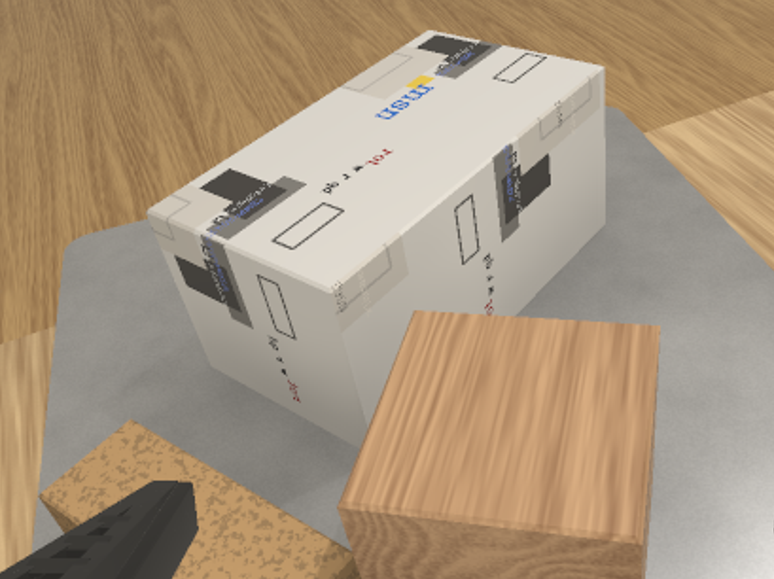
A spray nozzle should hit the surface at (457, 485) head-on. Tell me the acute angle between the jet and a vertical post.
about 0°
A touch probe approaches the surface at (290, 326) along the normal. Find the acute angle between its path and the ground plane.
about 0°
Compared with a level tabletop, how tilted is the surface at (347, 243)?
about 0°
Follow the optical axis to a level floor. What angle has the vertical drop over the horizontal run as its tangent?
about 38°
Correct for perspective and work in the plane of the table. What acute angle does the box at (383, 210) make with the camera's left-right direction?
about 49°
